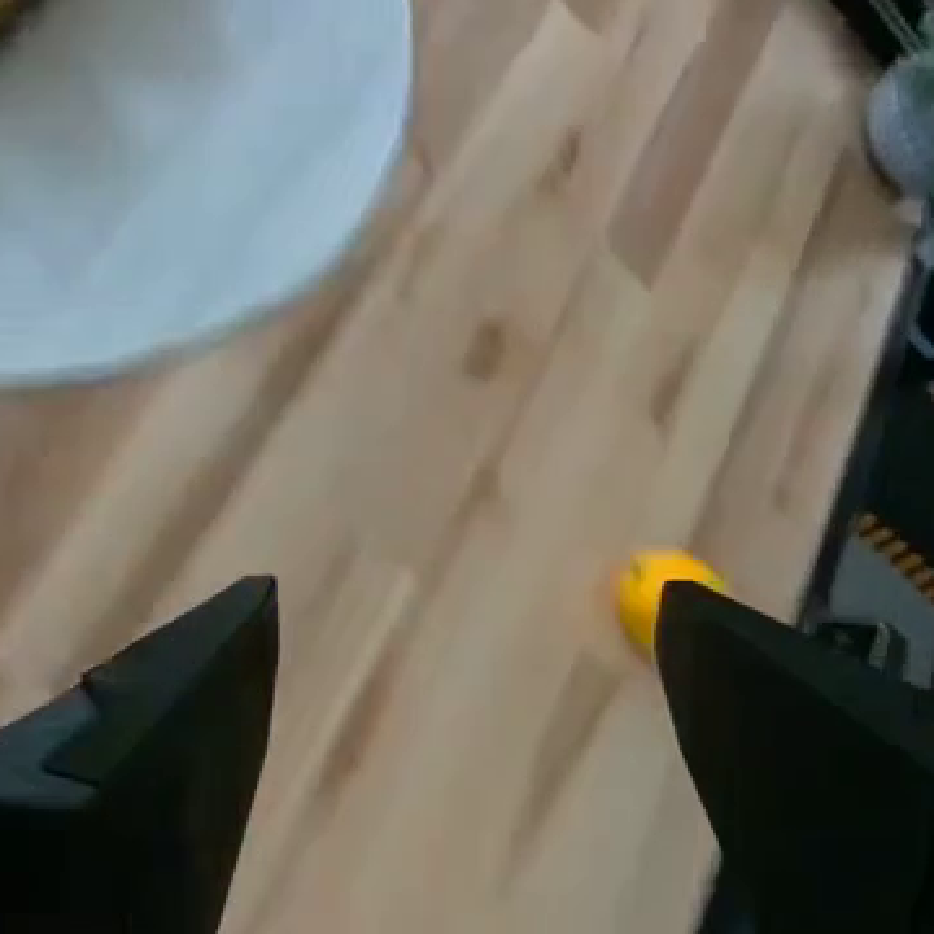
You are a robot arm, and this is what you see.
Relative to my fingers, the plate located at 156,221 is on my left.
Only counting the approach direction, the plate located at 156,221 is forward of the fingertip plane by 24.0 cm.
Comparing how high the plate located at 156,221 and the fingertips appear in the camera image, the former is higher.
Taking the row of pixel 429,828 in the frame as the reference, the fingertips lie above it.
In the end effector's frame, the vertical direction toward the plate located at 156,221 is up.
